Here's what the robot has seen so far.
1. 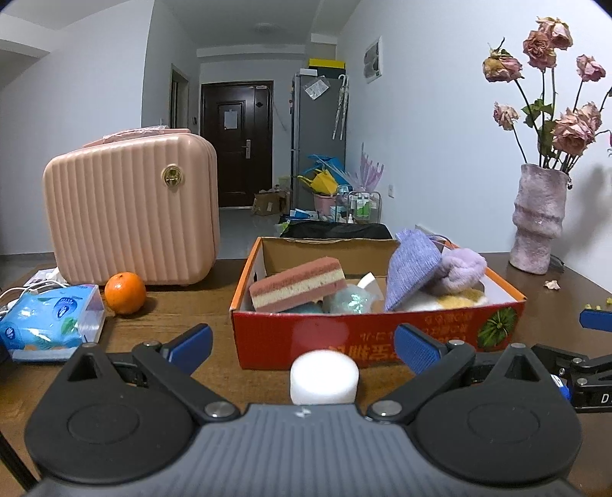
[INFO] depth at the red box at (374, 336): 25 cm
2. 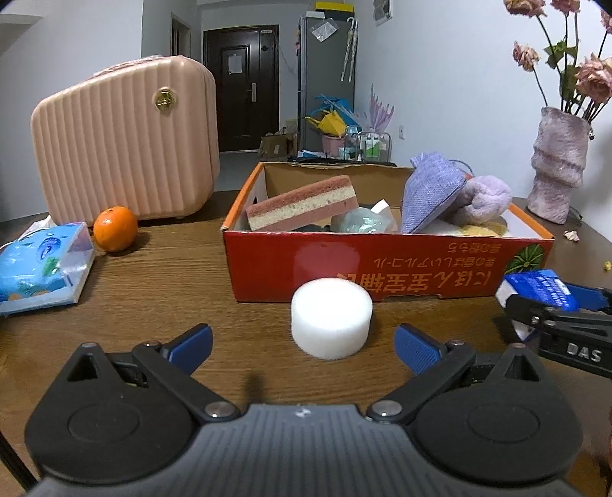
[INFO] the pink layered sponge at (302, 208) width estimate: 3 cm
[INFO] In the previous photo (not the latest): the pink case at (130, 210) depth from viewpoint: 35 cm
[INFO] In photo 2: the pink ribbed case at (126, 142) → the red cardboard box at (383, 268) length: 35 cm
